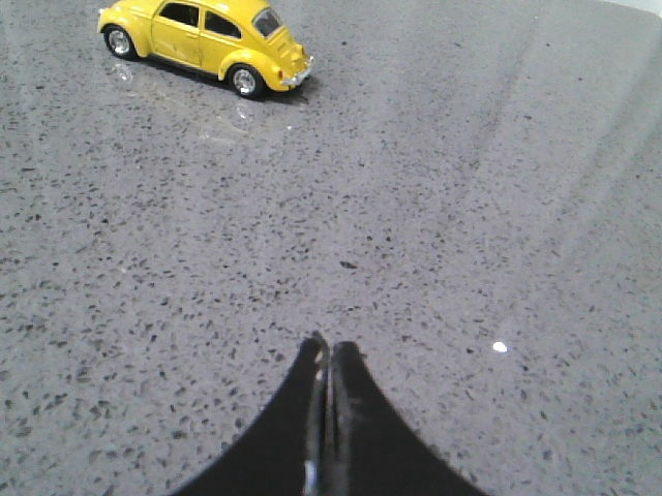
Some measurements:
Question: Estimate depth: the beetle located at x=202, y=40.
1) 0.37 metres 2) 0.25 metres
Answer: 2

Question: How far is the surface at x=384, y=297 from the beetle located at x=202, y=40?
1) 0.23 metres 2) 0.33 metres 3) 0.16 metres 4) 0.47 metres
Answer: 3

Question: ok so the surface at x=11, y=89 and the surface at x=183, y=379, which one is further away from the camera in this shot
1) the surface at x=11, y=89 2) the surface at x=183, y=379
Answer: 1

Question: The surface at x=384, y=297 is how far from the camera?
1) 0.06 metres 2) 0.03 metres 3) 0.17 metres 4) 0.10 metres
Answer: 3

